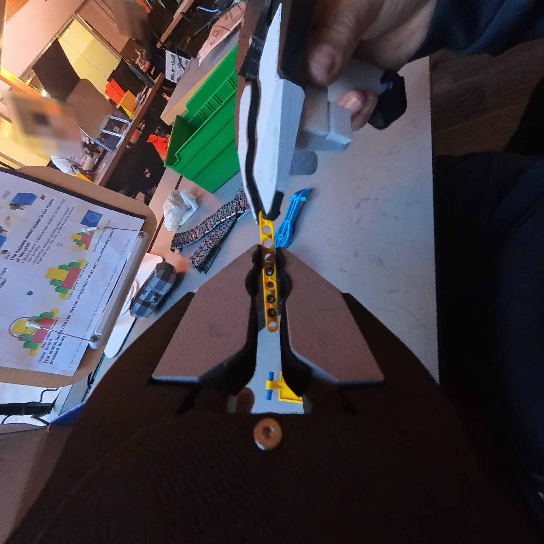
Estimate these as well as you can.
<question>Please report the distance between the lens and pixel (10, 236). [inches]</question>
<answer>It's about 14.3 in away.</answer>
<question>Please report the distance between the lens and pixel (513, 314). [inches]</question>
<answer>It's about 6.4 in away.</answer>
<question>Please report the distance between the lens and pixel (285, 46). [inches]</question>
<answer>It's about 4.2 in away.</answer>
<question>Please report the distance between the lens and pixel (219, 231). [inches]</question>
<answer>It's about 15.4 in away.</answer>
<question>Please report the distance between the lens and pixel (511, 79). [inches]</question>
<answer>It's about 34.0 in away.</answer>
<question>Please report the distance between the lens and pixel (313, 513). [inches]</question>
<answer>It's about 1.6 in away.</answer>
